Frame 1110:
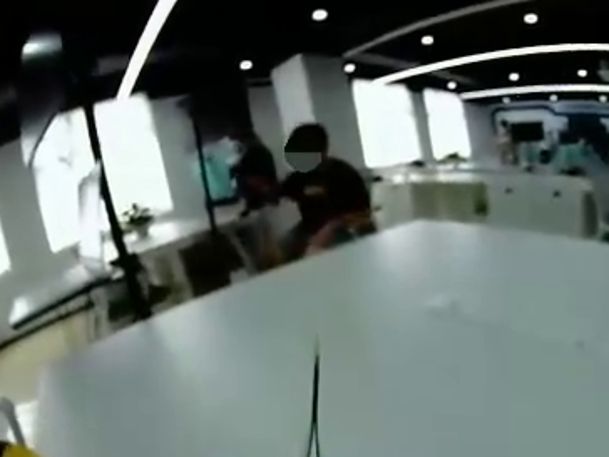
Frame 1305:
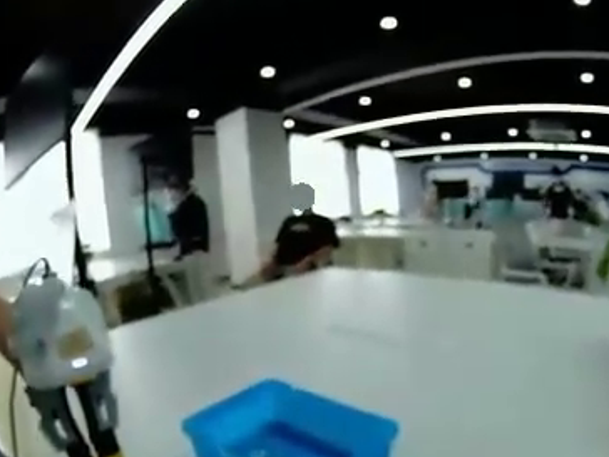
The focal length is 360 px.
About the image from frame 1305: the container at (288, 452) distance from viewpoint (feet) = 1.0
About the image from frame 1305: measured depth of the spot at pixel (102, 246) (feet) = 12.5
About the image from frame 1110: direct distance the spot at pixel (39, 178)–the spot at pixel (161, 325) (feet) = 12.6
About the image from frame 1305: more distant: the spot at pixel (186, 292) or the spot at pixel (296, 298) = spot at pixel (186, 292)
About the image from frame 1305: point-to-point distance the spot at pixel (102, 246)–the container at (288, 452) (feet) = 14.0
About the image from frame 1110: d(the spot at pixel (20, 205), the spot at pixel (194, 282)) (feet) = 8.3
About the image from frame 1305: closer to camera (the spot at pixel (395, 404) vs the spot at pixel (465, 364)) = spot at pixel (395, 404)
